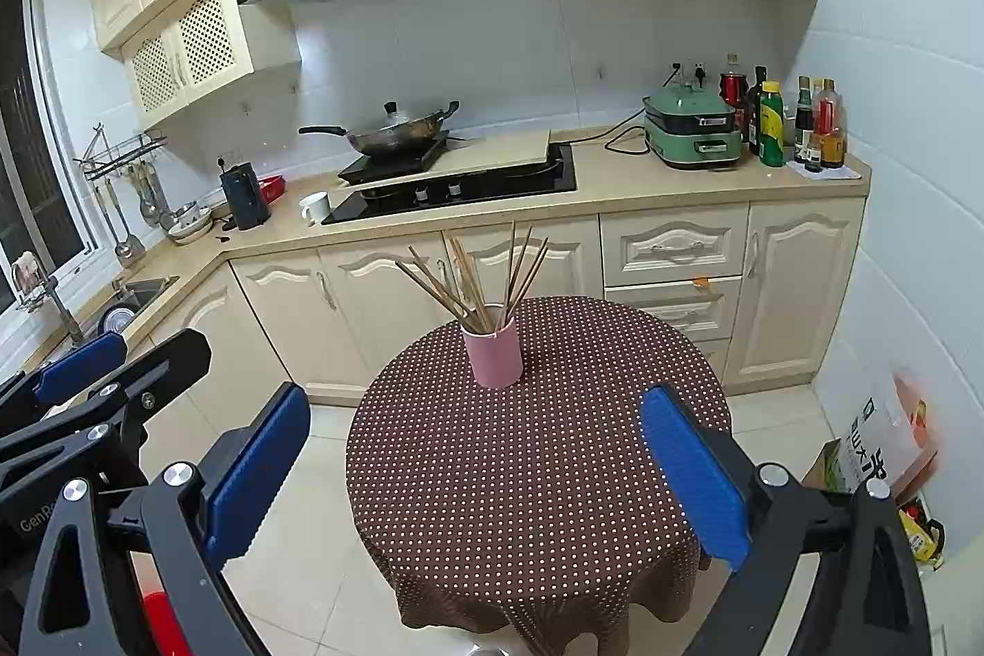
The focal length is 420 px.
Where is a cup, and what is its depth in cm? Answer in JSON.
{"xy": [493, 347], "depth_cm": 59.2}
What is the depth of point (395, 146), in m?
1.201
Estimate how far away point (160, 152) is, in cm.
146.6
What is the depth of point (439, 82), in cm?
141.4
